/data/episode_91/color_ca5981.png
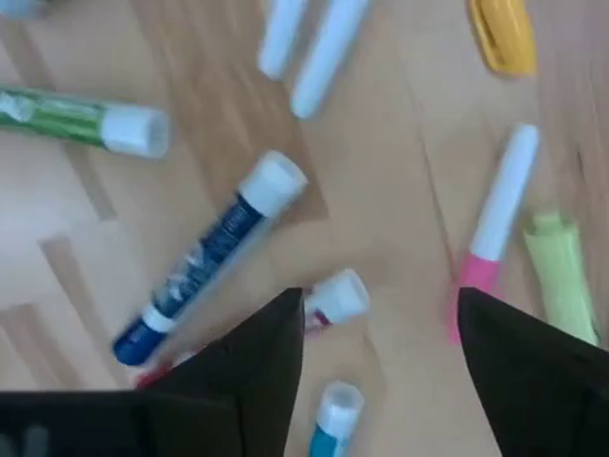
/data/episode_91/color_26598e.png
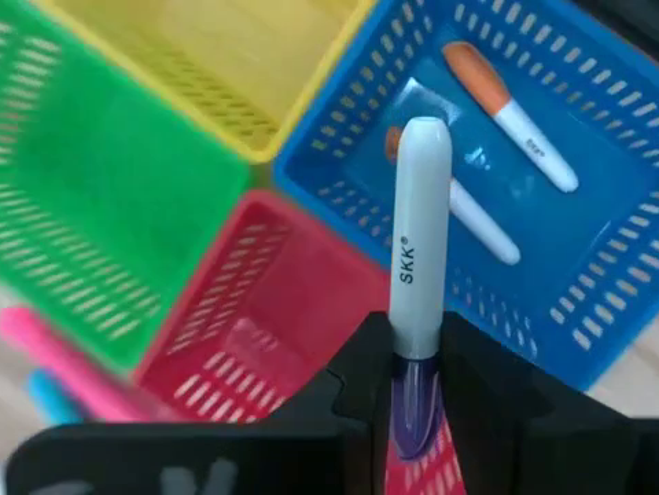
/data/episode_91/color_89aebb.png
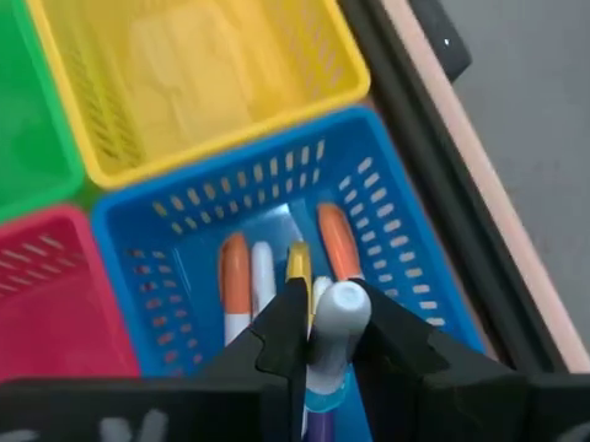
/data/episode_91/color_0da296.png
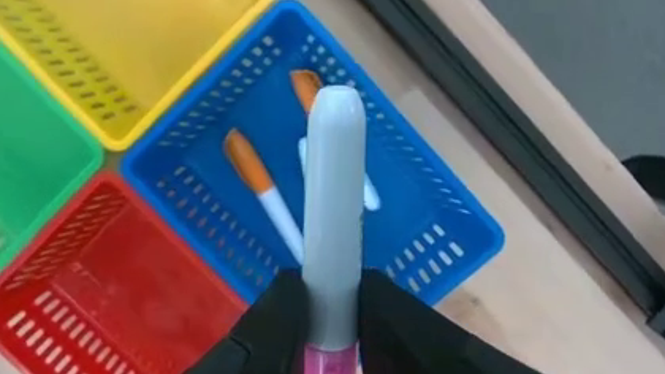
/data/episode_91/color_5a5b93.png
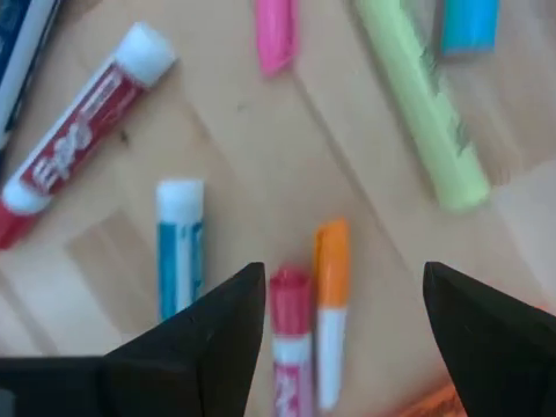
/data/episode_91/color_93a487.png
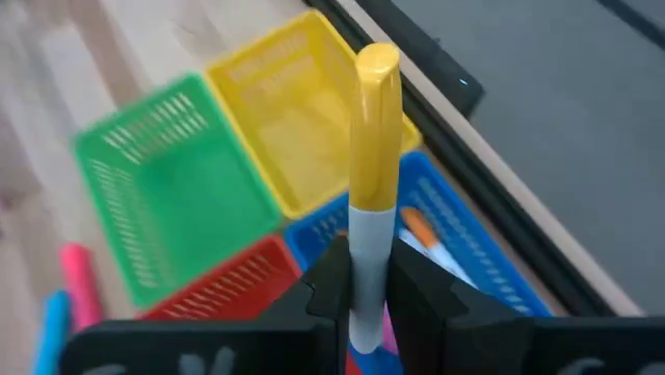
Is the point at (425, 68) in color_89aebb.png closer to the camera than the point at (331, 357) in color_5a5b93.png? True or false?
False

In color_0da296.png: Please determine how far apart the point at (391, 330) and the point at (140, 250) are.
25.0cm

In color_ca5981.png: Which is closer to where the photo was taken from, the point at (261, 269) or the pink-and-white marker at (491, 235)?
The pink-and-white marker at (491, 235)

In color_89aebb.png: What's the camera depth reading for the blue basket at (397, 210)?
16.0cm

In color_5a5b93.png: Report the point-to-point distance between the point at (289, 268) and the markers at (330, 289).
2.1cm

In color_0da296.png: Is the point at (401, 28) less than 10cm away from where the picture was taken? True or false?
False

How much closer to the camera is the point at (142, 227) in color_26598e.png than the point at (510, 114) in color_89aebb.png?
90.7cm

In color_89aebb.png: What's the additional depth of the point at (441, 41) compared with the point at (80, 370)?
43.9cm

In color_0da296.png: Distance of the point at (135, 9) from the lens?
27.2cm

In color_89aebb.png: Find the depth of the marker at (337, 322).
8.0cm

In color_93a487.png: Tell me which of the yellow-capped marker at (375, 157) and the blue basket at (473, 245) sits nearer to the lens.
The yellow-capped marker

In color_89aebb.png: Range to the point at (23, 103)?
20.1cm

